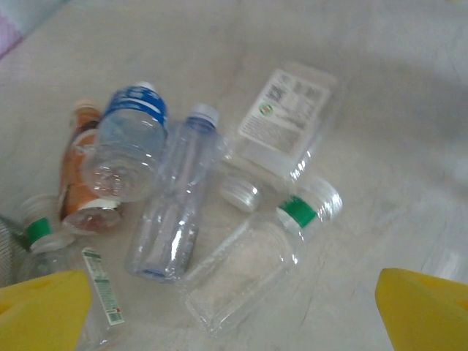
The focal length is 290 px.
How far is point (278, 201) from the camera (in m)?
0.301
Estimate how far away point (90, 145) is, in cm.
29.3
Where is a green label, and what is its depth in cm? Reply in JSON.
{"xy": [296, 208], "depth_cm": 24.9}
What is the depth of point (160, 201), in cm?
26.3
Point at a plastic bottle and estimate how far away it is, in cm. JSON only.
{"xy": [224, 287], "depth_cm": 27.7}
